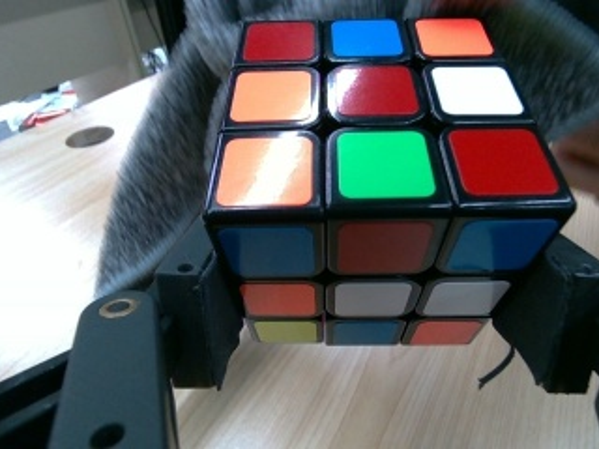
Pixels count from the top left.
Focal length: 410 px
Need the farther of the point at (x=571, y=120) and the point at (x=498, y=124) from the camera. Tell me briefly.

The point at (x=571, y=120) is further away.

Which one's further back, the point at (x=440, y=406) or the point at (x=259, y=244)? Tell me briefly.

The point at (x=440, y=406), I'd say.

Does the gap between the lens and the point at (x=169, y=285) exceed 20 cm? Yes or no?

No.

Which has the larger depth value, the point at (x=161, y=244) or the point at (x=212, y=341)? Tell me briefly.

The point at (x=161, y=244) is further away.

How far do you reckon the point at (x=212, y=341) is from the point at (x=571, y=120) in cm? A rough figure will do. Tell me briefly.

It's about 11 cm.

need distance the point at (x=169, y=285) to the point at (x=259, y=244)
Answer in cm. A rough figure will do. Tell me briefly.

About 2 cm.

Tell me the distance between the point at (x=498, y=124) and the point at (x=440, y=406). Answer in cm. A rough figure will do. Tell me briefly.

I get 16 cm.

